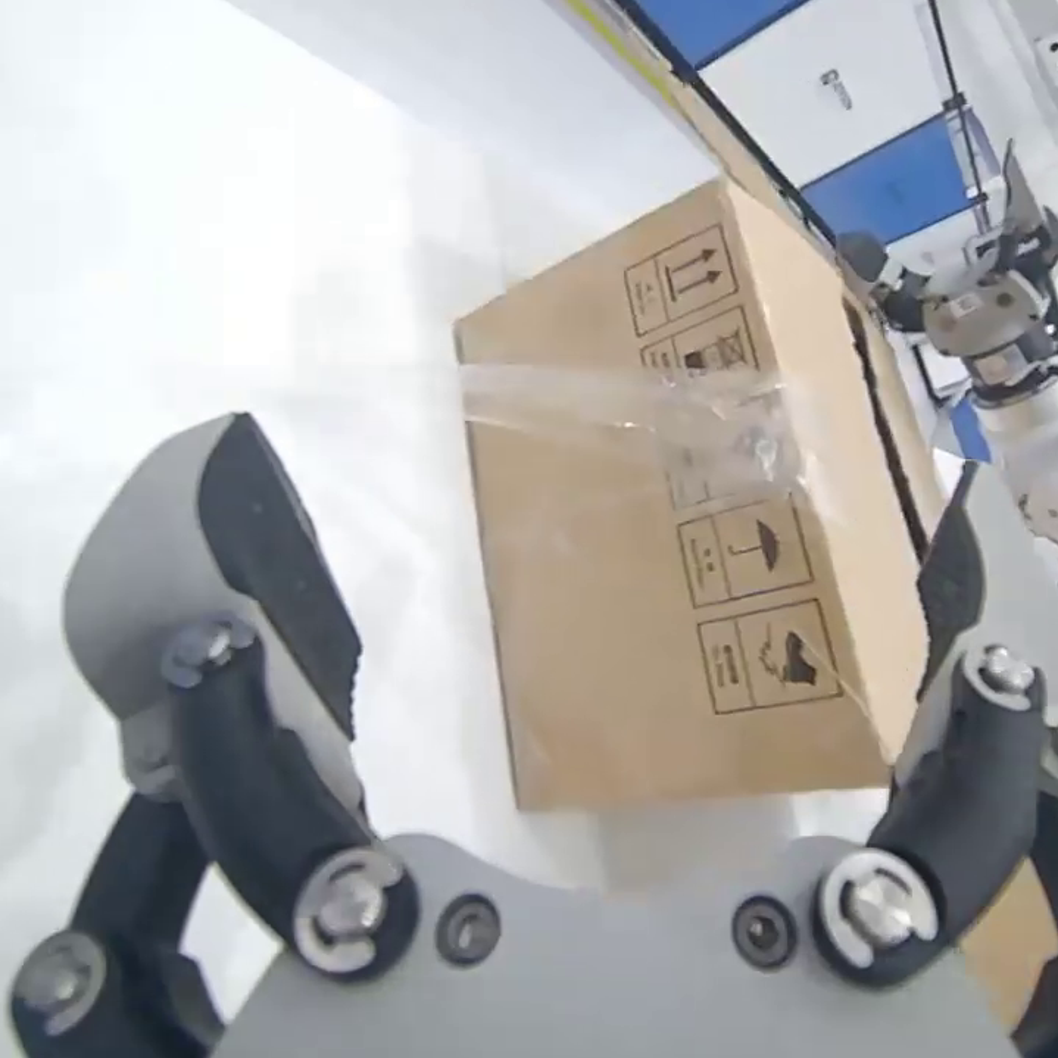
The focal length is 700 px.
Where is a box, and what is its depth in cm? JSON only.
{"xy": [708, 498], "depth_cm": 26.4}
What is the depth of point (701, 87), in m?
3.279
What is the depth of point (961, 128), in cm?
394.7
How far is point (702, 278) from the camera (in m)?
0.282
